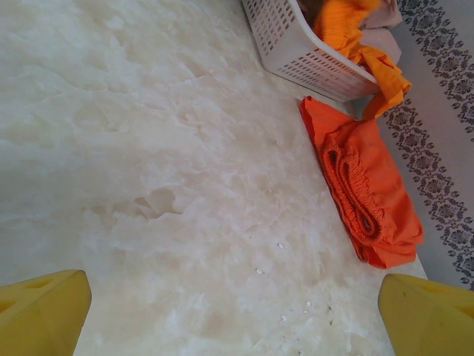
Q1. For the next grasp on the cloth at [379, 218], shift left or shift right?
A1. Confirmed: right.

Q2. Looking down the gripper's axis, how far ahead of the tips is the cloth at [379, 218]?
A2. I'd say 309 millimeters.

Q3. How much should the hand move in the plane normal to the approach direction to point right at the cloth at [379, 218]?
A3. Move the gripper 225 millimeters right and 177 millimeters down.

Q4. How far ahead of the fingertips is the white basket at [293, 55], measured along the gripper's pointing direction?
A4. Still 412 millimeters.

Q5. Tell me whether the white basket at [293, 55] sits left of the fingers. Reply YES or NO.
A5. NO.

